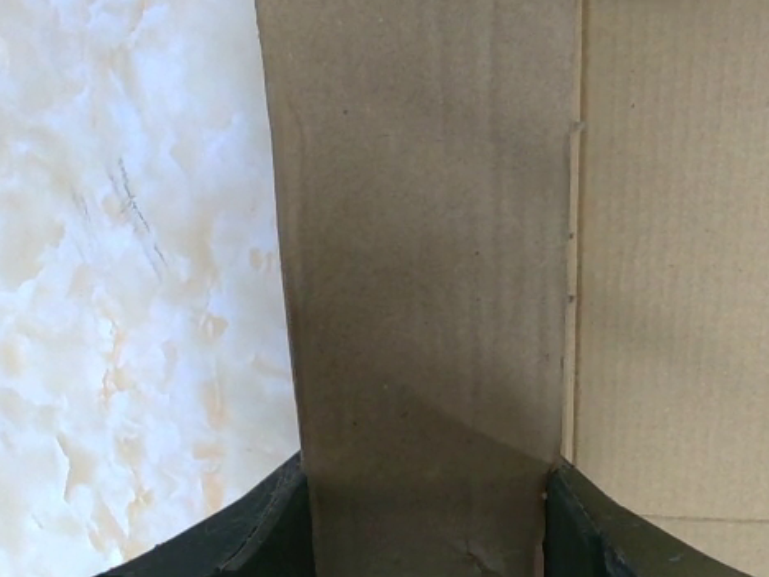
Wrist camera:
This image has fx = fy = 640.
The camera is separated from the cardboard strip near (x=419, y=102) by 3.9 inches.
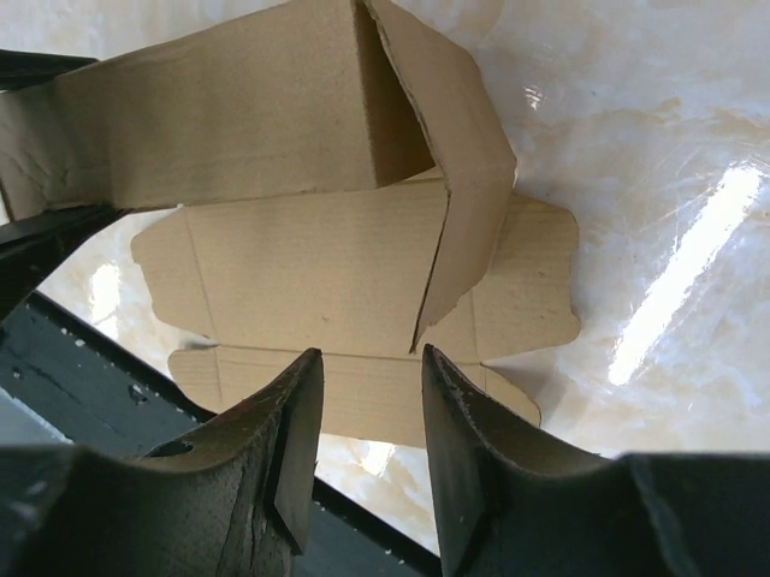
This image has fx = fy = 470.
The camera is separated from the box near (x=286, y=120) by 5.4 inches.
